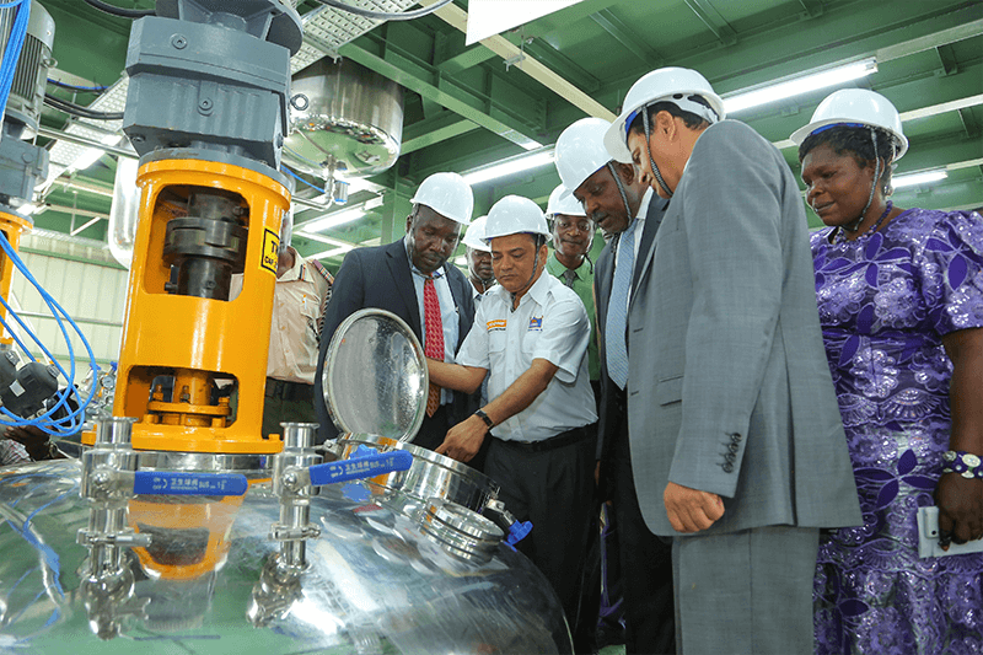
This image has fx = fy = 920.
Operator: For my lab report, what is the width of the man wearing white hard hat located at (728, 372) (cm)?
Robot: 40
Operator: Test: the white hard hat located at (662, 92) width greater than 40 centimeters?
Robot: No
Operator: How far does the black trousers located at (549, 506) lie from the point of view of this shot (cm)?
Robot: 290
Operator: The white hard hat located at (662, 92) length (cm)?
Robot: 29
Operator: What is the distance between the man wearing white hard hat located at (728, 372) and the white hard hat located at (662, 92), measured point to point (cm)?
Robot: 78
